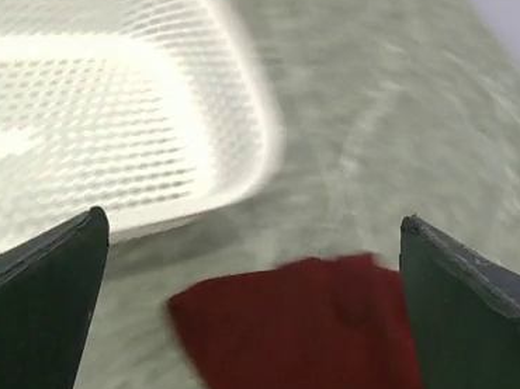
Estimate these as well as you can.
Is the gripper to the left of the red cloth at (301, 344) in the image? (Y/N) Y
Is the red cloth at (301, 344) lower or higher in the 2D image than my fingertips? lower
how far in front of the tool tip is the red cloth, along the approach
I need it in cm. 8.1 cm
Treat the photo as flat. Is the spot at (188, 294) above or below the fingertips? below
